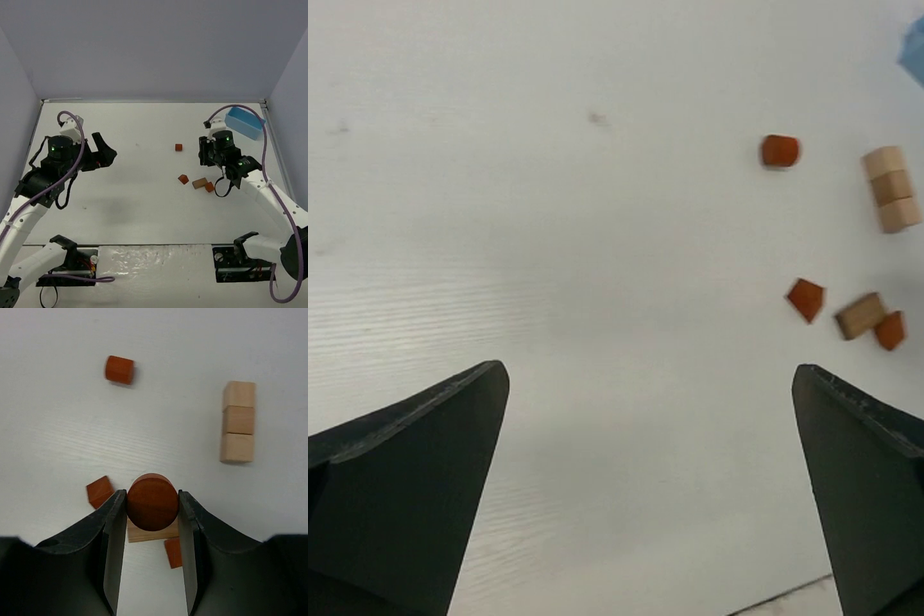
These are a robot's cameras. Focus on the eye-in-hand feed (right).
How far are the gripper fingertips from the flat tan block located at (860, 315), in centimetres?
41.7
How far are the gripper fingertips from the little orange block located at (890, 331), in centimetres?
44.7
How far are the gripper fingertips from the red-brown wedge block located at (806, 299), in centimetres?
37.3
